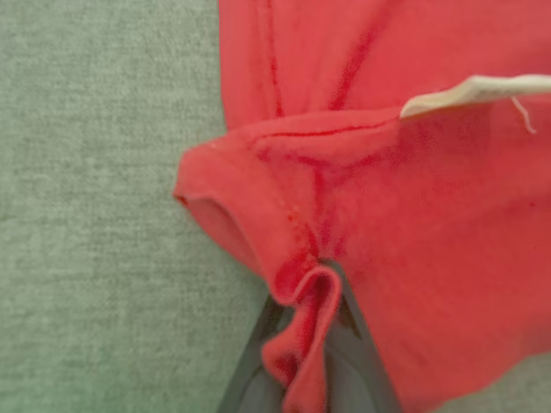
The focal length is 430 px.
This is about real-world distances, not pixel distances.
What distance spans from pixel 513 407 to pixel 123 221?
0.095 m

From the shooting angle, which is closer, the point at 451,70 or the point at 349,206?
the point at 349,206

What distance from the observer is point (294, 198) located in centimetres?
9.5

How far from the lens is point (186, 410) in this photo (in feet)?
0.269

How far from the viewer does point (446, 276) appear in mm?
90

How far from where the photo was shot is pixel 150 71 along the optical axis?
0.366 feet

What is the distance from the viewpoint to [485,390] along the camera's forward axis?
0.275 ft

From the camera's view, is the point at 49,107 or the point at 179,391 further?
the point at 49,107

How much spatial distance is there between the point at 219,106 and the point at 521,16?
9.4 cm

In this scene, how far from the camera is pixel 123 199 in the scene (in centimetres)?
9.8

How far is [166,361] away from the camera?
0.085m

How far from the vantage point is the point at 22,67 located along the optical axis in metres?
0.111

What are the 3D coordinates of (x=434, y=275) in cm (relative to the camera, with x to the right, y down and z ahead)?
(3.5, 1.5, 9.0)

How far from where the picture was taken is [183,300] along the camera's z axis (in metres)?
0.090

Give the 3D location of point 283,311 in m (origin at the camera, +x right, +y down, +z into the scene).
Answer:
(0.002, 0.021, 0.084)

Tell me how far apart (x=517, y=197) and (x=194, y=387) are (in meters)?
0.086

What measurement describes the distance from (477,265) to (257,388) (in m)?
0.057

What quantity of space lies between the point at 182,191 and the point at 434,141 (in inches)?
2.42

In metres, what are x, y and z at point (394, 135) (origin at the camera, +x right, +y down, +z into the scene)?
(0.029, -0.017, 0.104)

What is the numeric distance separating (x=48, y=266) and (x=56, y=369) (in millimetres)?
22
